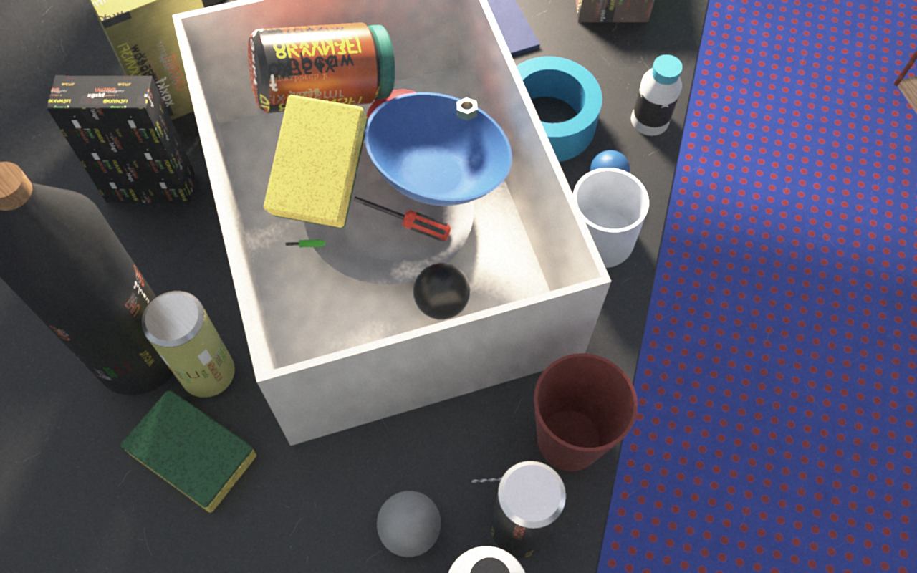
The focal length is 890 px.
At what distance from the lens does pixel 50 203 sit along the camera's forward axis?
0.65 metres

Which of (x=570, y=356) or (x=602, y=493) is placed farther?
(x=602, y=493)

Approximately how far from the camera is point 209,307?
36.05 inches

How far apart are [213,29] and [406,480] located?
0.49 m

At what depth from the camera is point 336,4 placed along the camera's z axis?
0.92m

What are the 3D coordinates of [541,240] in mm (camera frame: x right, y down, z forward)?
(85, -47, 902)

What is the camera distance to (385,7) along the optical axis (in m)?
0.94

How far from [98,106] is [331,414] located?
35.8 cm

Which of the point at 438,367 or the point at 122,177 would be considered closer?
the point at 438,367

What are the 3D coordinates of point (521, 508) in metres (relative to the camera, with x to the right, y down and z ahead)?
(0.049, 0.173, 0.693)

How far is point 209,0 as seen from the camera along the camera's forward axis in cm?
109.1

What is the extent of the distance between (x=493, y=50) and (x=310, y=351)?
351mm

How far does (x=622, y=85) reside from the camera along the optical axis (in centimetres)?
105.5

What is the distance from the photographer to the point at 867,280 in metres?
1.87

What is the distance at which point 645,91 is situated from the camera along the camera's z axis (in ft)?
3.18

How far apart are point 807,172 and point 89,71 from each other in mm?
1533

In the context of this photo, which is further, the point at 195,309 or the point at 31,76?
the point at 31,76
